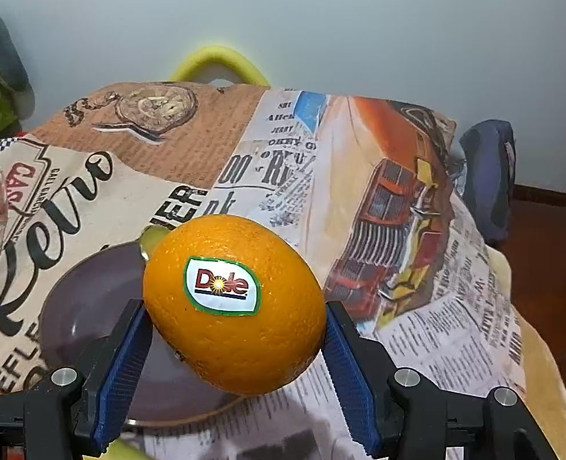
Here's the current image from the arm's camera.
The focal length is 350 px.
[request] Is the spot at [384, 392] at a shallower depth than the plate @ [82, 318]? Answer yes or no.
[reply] yes
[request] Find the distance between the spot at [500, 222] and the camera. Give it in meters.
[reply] 1.142 m
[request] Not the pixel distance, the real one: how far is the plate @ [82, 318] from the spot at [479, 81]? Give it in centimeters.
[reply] 143.4 cm
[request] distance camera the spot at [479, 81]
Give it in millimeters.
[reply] 1130 mm
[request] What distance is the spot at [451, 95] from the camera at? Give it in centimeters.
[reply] 118.3 cm
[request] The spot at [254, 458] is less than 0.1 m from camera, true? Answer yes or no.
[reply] no
